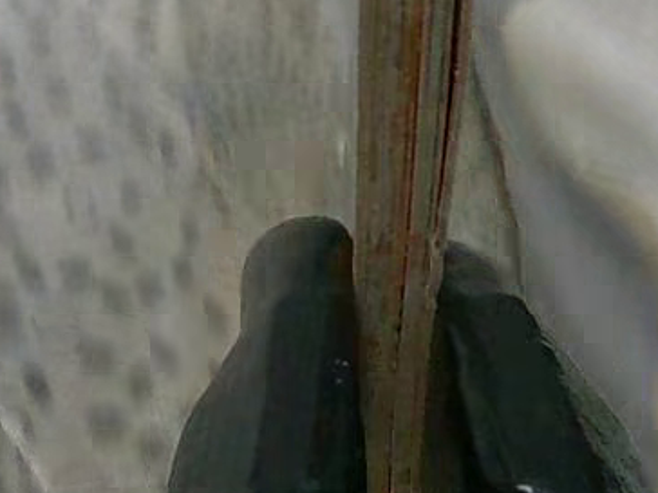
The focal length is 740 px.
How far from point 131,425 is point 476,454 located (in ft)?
0.38

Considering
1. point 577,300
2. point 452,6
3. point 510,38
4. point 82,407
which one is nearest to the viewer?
point 452,6

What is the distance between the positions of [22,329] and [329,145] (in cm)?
14.1

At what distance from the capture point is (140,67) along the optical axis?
0.24 metres

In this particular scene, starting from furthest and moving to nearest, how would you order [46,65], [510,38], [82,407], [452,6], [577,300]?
[510,38]
[577,300]
[46,65]
[82,407]
[452,6]

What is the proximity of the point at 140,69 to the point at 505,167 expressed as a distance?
0.17 m

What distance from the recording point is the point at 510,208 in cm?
31.7

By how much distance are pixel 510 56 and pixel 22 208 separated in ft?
0.73

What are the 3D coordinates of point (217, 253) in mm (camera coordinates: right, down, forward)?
(-31, 2, 205)

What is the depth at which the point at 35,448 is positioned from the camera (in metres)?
0.15

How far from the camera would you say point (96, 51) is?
0.758ft

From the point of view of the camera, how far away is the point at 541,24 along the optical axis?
30.3 centimetres

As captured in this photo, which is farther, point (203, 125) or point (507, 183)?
point (507, 183)

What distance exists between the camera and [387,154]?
0.07 metres

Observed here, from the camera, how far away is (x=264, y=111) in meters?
0.26

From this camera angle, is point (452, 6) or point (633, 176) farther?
point (633, 176)

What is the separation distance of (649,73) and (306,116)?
121 mm

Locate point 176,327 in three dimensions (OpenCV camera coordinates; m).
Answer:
(-0.038, 0.020, 0.182)

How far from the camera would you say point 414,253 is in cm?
7.3

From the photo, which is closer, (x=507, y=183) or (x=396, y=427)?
(x=396, y=427)

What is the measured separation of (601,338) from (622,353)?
0.043 feet

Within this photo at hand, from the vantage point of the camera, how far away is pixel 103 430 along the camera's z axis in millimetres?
157

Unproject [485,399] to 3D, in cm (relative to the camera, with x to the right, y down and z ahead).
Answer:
(1.4, 1.3, 6.5)
